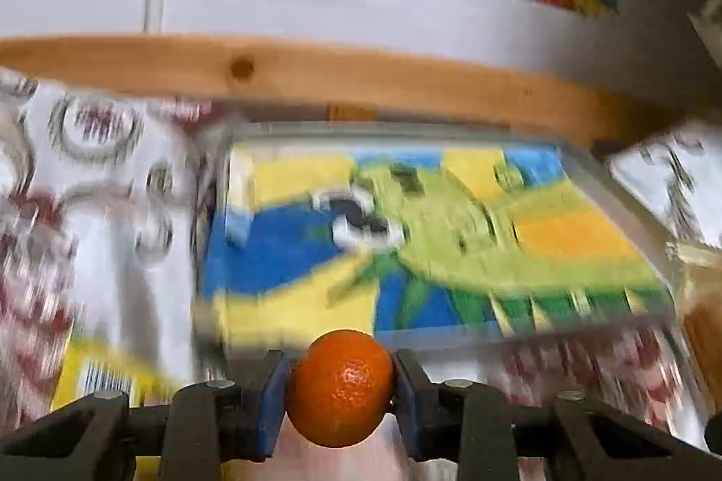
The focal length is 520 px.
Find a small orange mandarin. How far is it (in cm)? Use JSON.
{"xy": [343, 382], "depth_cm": 12.7}
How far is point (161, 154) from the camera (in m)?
0.330
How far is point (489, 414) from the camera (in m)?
0.090
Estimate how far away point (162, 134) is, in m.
0.344
